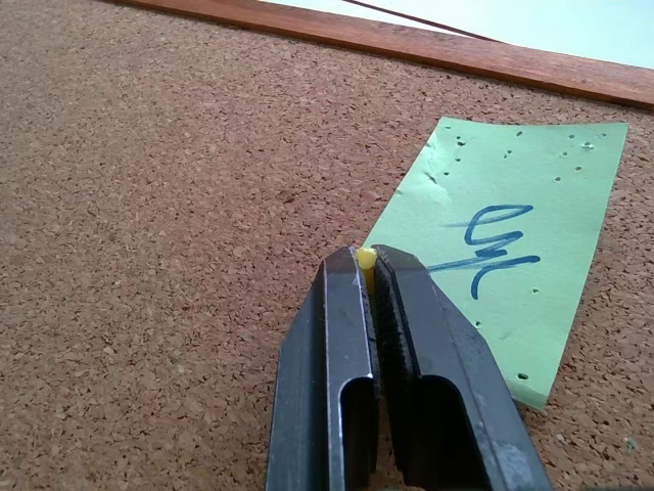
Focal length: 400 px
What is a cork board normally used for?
A cork board is normally used for pinning up notes, papers and notices.
Compute the depth of the green note at pixel <512, 265> in camera coordinates. Measure in centimetres.
10.3
What's the spatial distance between the spot at pixel <212, 360> and the green note at pixel <512, 265> (centimetres)?
8.0
Which is closer: the spot at pixel <100, 278>, the spot at pixel <605, 415>?
spot at pixel <605, 415>
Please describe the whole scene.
A dark gripper extends from the bottom of the view over a brown cork surface, with a small yellow object at its tips. A light green piece of paper with blue handwritten marks and several small holes lies to the right. A reddish-brown wooden edge runs along the top, with a pale area beyond it.
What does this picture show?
The picture shows a dark gripper with a small yellow item at its tips, in front of a cork surface bearing a green paper note marked in blue ink.
Looking at this photo, is the spot at pixel <261, 371> or the spot at pixel <589, 104> farther from where the picture was taken?
spot at pixel <589, 104>
